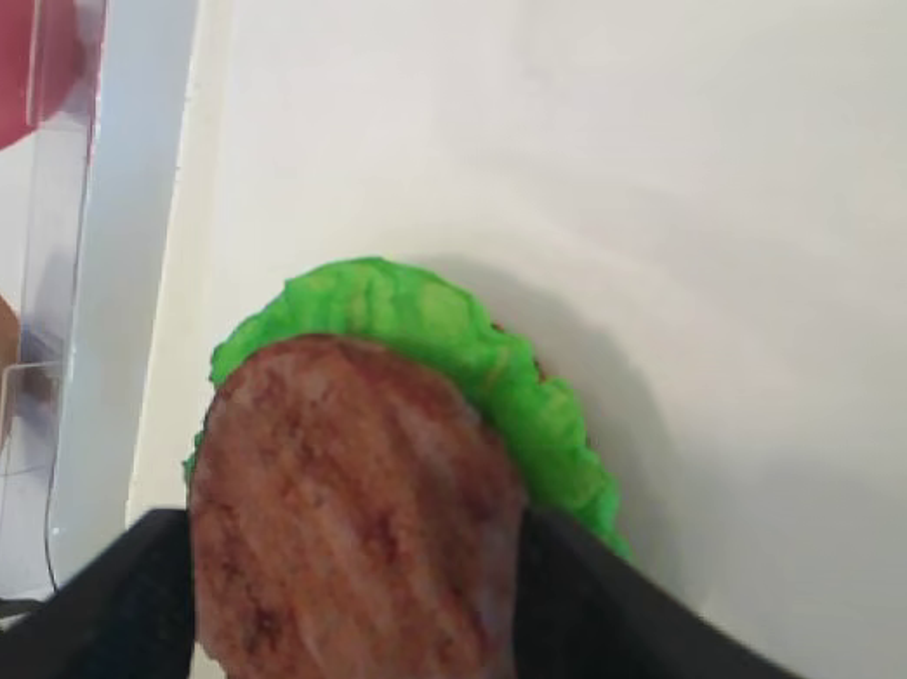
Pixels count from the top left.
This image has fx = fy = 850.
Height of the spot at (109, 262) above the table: 17 millimeters
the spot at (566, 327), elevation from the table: 0 millimeters
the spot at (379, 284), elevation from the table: 21 millimeters
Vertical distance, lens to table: 165 millimeters
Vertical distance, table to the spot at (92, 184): 24 millimeters
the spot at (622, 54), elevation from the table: 0 millimeters
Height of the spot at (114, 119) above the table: 20 millimeters
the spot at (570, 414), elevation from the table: 22 millimeters
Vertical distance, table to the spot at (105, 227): 19 millimeters
